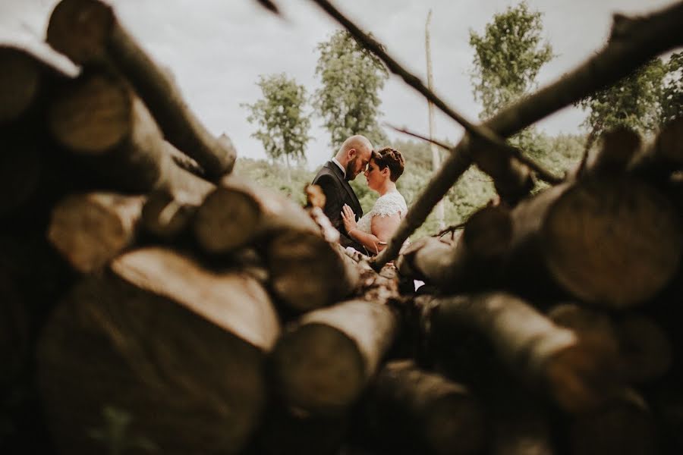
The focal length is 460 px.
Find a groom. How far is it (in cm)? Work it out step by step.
Position in the image: (340, 185)
Opposite edges: (340, 243), (350, 136)
Span in pixels = √((350 − 340)² + (243 − 136)²) = 107 px
Real span ≈ 72.8 cm
Distance from the camera = focal length × real span ÷ span in pixels = 460 × 72.8 ÷ 107 = 313.0 cm
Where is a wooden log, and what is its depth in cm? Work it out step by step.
Position in the image: (530, 346)
Opposite edges: (421, 296), (614, 387)
Span in pixels = √((614 − 421)² + (387 − 296)²) = 213 px
Real span ≈ 42.6 cm
Distance from the camera = focal length × real span ÷ span in pixels = 460 × 42.6 ÷ 213 = 92.0 cm
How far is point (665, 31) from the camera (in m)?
1.03
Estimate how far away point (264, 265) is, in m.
1.19
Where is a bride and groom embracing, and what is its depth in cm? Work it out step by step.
Position in the image: (347, 202)
Opposite edges: (358, 135), (370, 255)
Span in pixels = √((370 − 358)² + (255 − 135)²) = 121 px
Real span ≈ 77.4 cm
Distance from the camera = focal length × real span ÷ span in pixels = 460 × 77.4 ÷ 121 = 294.2 cm
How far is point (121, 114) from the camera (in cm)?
101.4
